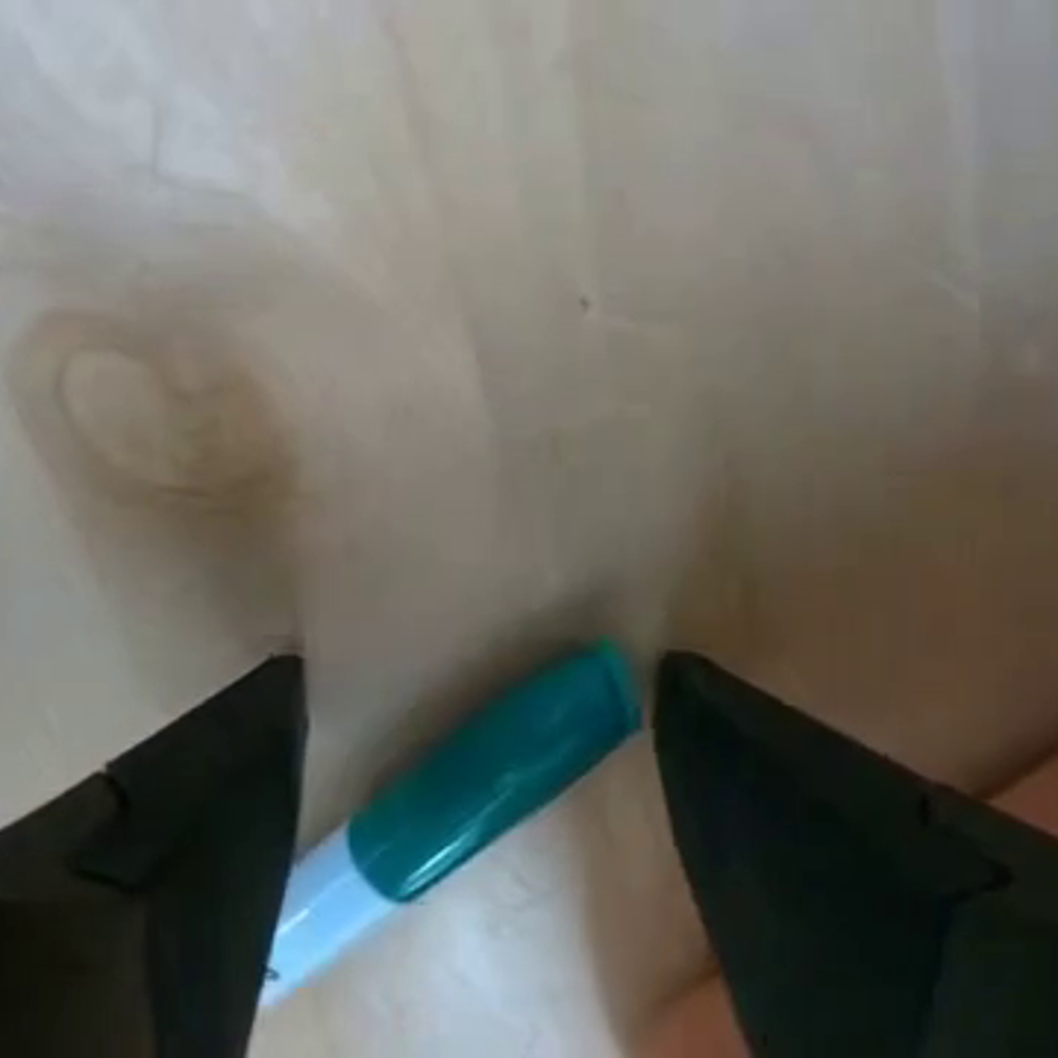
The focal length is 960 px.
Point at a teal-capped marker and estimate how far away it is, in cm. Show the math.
Location: (486, 777)
Edge pixels: (400, 770), (467, 860)
Span in pixels = sqrt((467 - 400)^2 + (860 - 770)^2) = 112 px
Real span ≈ 1.2 cm
Distance from the camera = focal length * real span / span in pixels = 960 * 1.2 / 112 = 10.3 cm
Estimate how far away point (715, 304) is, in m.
0.091
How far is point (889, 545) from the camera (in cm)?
10.1
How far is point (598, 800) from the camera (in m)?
0.118
